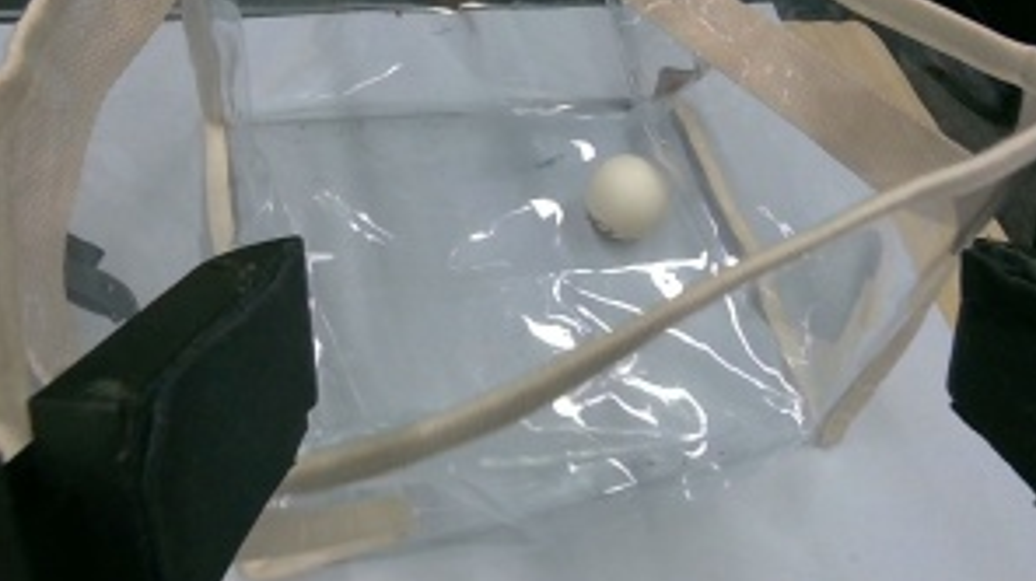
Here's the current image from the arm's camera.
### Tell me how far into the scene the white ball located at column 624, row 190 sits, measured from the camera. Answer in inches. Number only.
14.2

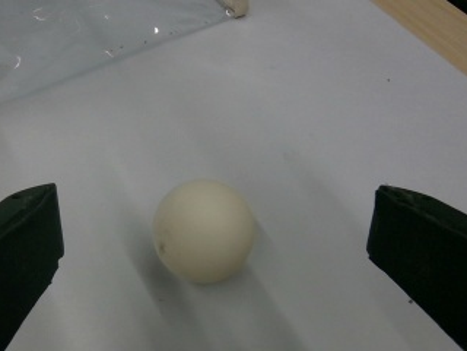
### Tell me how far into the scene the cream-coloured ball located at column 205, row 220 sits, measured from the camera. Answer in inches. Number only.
4.2

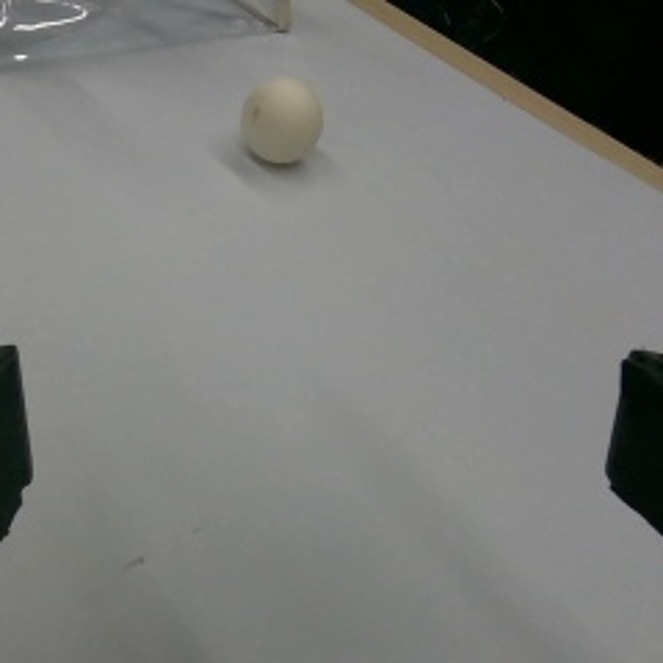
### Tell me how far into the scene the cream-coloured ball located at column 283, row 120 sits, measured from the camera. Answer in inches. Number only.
10.7

